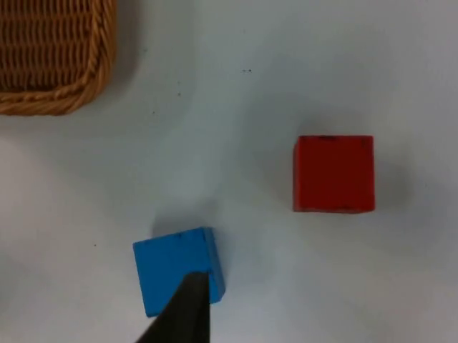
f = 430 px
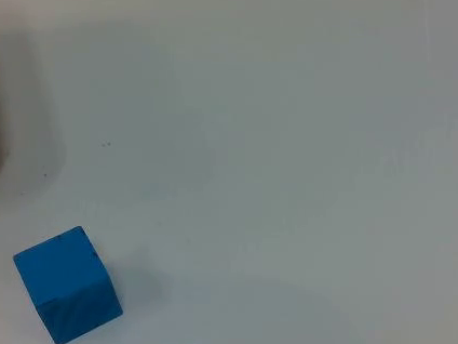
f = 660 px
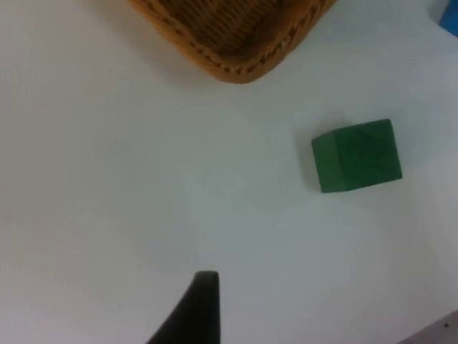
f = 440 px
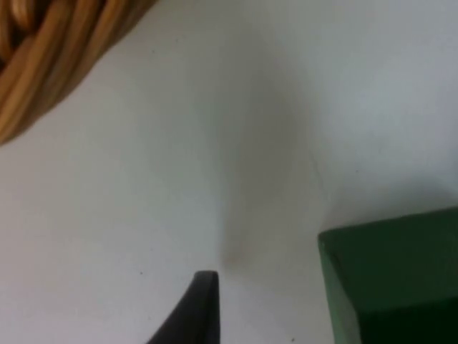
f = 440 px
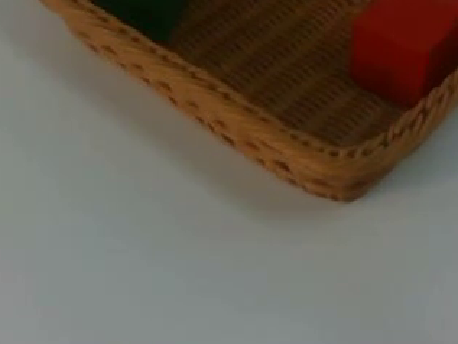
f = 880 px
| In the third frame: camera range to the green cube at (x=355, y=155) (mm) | 338 |
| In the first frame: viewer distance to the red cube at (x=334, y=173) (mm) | 285 |
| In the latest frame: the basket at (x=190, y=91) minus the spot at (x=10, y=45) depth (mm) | -111 |
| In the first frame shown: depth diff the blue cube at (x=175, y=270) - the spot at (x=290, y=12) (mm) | -66 |
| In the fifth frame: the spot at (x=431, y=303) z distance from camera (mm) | 458 |
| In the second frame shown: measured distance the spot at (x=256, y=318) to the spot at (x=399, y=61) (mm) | 304 |
